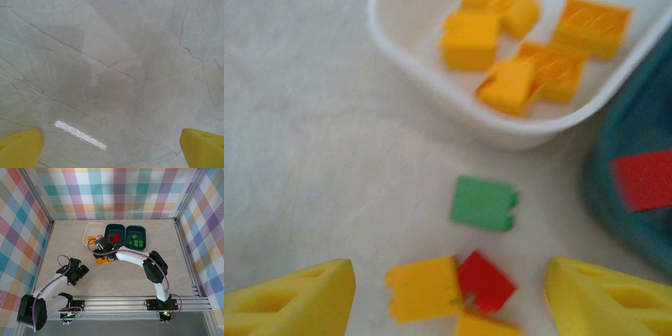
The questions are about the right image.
- distance camera to the red brick near (484,280): 156 millimeters
- point (489,299) z-depth: 154 millimeters
- the green brick near (483,203) camera depth: 183 millimeters
- distance camera to the yellow brick near (424,287): 158 millimeters
- distance camera to point (651,39): 146 millimeters
- point (500,141) z-depth: 186 millimeters
- farther item, point (242,235) vs point (669,251): point (242,235)
- the yellow brick near (424,287) to point (489,299) straight line: 37 millimeters
